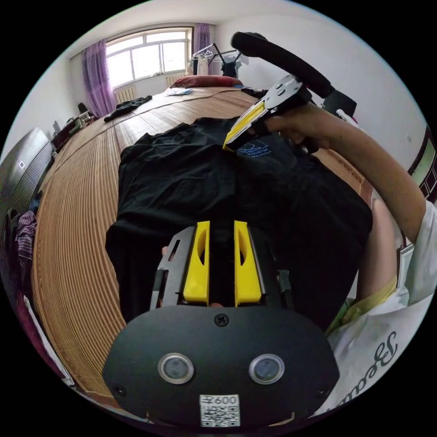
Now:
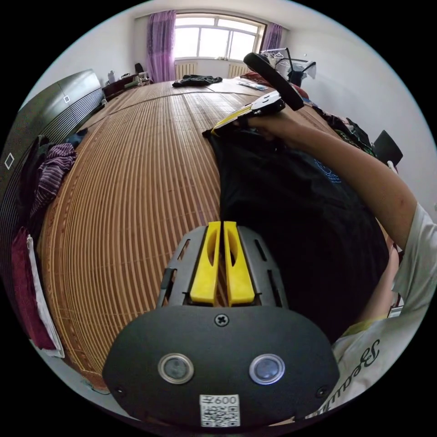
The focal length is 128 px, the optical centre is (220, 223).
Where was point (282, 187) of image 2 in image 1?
[168, 192]
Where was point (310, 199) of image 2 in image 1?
[208, 190]
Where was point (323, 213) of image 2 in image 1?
[231, 199]
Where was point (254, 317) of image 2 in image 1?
on the gripper
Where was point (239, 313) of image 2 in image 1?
on the gripper
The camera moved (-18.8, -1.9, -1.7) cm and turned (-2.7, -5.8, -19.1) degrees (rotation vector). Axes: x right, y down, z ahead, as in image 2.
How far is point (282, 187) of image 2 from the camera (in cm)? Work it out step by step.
Same point in image 1: (168, 192)
Lens distortion: too large to triangulate
Depth ≈ 25.9 cm
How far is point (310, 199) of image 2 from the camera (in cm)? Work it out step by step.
Same point in image 1: (208, 190)
Lens distortion: too large to triangulate
Depth ≈ 25.8 cm
